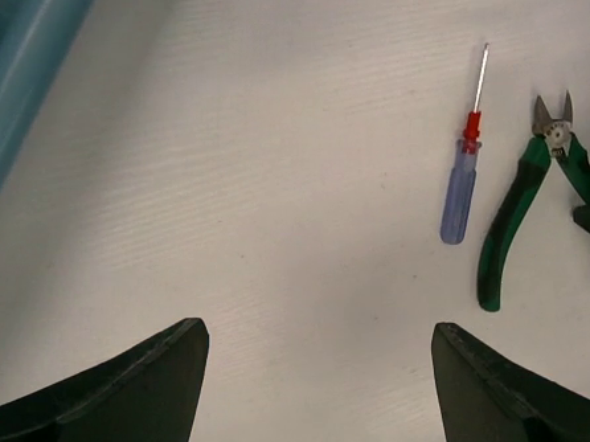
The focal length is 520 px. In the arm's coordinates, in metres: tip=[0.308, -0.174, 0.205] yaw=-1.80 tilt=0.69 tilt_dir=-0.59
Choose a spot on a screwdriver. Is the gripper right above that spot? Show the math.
Screwdriver: at (463, 177)
Spot straight below the gripper: (247, 230)
Gap right in the image ≈ 0.139 m
Gap up in the image ≈ 0.030 m
Image right, in the arm's axes = (cos(yaw), sin(yaw)) = (cos(-1.80), sin(-1.80)) = (-0.227, -0.974)
Image up, in the arm's axes = (-sin(yaw), cos(yaw)) = (0.974, -0.227)
Move = gap right × image right + gap up × image up = 0.139 × (-0.227, -0.974) + 0.030 × (0.974, -0.227) = (-0.002, -0.142) m
Target = tip + move = (0.308, -0.174) + (-0.002, -0.142) = (0.306, -0.316) m
Length of the move = √((-0.002)² + (-0.142)²) = 0.142 m
Lined up (within 0.02 m)? 0.142 ≥ 0.02, so no
